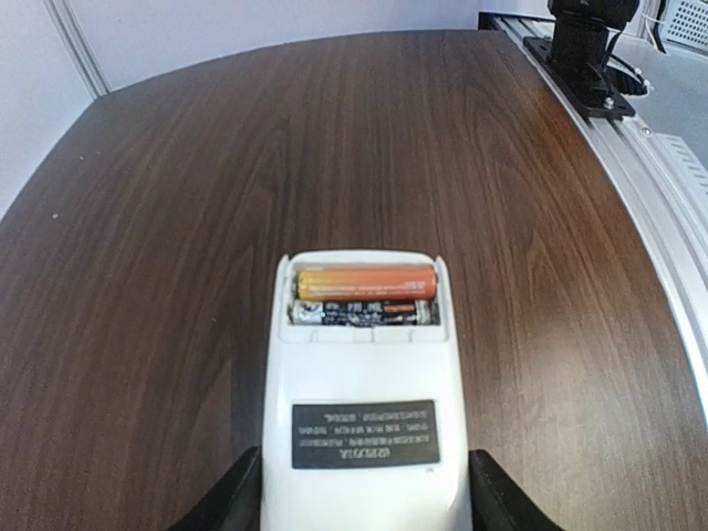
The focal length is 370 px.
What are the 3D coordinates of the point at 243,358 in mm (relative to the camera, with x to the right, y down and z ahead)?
(-66, 46, 195)

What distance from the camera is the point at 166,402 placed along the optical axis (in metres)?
0.18

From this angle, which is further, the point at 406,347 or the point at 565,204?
the point at 565,204

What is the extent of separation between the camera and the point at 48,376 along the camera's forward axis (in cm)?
19.8

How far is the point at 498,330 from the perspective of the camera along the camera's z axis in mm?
189

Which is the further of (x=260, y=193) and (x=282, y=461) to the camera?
(x=260, y=193)

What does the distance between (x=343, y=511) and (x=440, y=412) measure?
35mm

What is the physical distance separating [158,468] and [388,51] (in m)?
0.48

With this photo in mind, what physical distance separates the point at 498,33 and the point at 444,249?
415mm

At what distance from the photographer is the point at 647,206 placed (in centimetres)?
22.5

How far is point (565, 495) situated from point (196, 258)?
264 millimetres

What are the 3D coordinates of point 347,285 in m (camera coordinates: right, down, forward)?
(-0.005, 0.003, 0.115)

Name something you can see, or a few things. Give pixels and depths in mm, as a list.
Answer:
- batteries [366, 313]: 111 mm
- remote control [366, 443]: 86 mm

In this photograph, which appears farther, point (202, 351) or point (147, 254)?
point (147, 254)

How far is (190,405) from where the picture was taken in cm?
18.2

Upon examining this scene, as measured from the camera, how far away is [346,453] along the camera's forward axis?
0.08m

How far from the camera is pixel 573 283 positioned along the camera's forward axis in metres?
0.20

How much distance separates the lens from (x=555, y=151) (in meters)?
0.27
